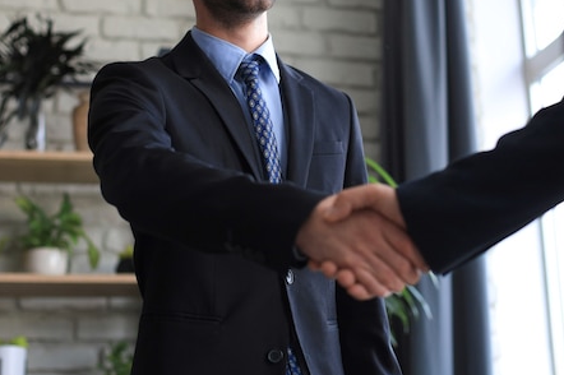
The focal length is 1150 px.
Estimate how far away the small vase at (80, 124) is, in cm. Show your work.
Edge pixels: (82, 91), (81, 151)
Real span ≈ 19.3 cm
Span in pixels = sqrt((82 - 81)^2 + (151 - 91)^2) = 60 px
Depth = focal length * real span / span in pixels = 1150 * 19.3 / 60 = 369.9 cm
